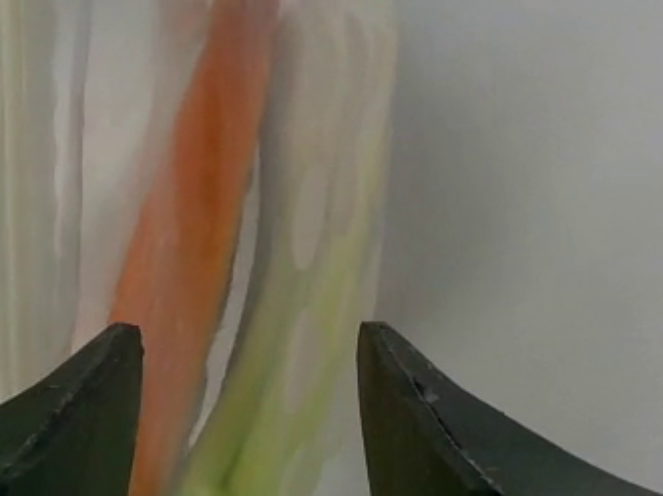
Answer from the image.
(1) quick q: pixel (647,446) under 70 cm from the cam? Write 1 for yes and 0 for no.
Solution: 1
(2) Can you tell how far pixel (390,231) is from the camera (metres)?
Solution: 0.373 m
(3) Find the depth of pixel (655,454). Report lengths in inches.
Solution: 13.0 in
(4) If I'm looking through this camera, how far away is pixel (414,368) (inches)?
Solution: 4.7 in
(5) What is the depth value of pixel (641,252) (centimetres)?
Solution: 35.3 cm
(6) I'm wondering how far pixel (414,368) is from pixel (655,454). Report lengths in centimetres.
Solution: 25.0 cm
